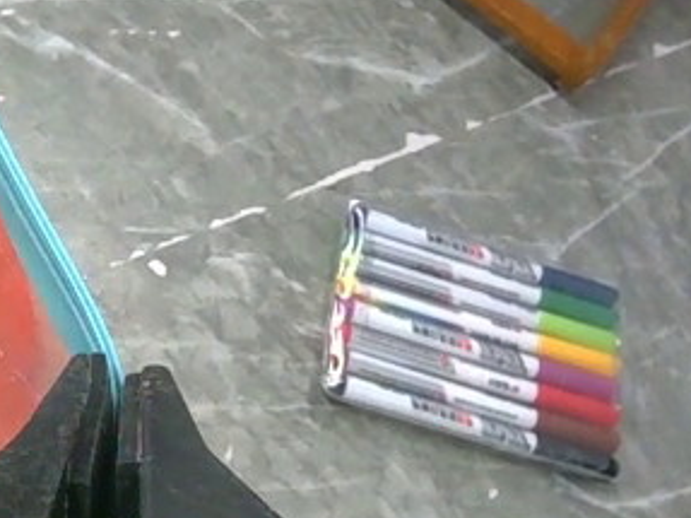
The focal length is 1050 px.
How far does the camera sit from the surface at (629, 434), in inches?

The surface at (629, 434) sits about 20.6 in away.

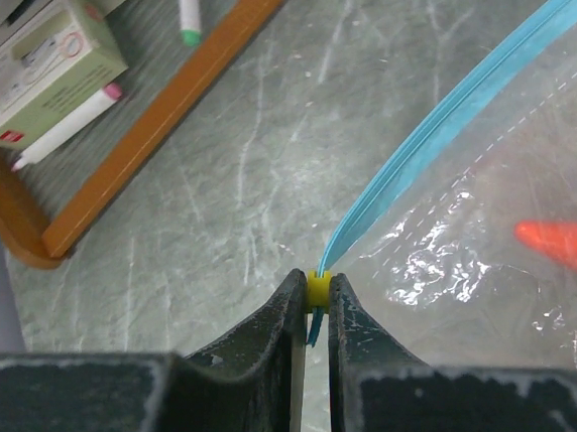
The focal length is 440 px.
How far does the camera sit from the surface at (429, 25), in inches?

The surface at (429, 25) sits about 10.7 in away.

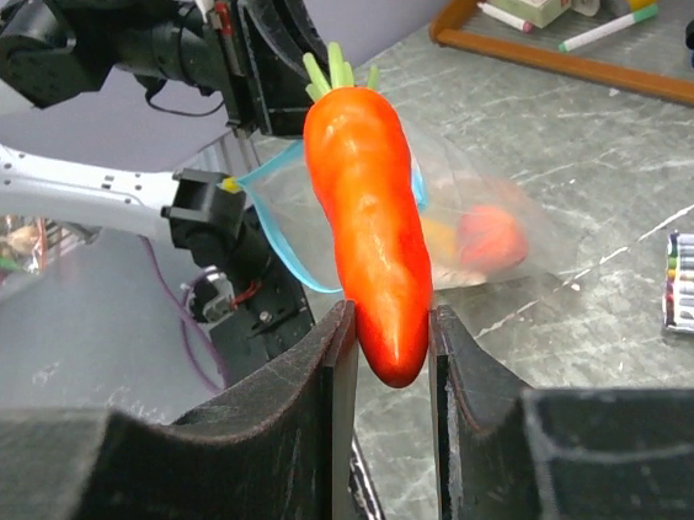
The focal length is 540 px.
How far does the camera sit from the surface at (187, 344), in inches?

The surface at (187, 344) sits about 26.7 in away.

